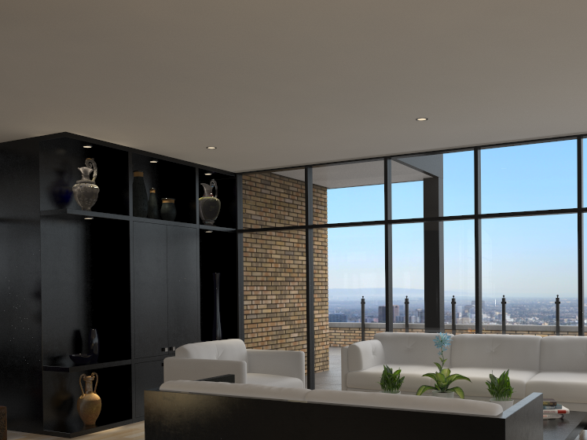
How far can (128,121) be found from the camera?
601cm

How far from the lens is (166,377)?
5.77m

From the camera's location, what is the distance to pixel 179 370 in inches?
224

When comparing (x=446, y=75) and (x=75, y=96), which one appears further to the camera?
(x=75, y=96)

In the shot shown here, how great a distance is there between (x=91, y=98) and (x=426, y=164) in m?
3.56

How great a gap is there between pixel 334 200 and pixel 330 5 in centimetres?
436

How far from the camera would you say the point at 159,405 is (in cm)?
380

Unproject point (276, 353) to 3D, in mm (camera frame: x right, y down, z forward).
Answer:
(-153, 1225, 6310)

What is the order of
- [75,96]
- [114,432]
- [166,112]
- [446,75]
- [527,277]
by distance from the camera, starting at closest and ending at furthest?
[446,75], [75,96], [166,112], [114,432], [527,277]

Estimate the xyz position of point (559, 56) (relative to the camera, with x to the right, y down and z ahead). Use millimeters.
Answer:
(1659, -1009, 4403)

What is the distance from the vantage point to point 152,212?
7472mm

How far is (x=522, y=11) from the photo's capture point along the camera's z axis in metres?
3.71

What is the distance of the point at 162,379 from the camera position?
23.5ft

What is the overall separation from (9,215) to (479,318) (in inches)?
185

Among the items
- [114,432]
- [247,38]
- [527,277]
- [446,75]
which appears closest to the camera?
[247,38]

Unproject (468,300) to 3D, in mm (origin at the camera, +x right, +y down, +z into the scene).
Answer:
(1796, 821, 7008)

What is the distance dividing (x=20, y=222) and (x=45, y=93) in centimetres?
185

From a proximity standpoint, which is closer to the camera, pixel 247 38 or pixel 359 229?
pixel 247 38

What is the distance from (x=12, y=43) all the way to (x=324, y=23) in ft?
5.92

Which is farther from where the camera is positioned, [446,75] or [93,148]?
[93,148]

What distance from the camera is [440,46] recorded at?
4.23 metres

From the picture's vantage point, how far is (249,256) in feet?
27.7

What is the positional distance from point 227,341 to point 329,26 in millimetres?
3316
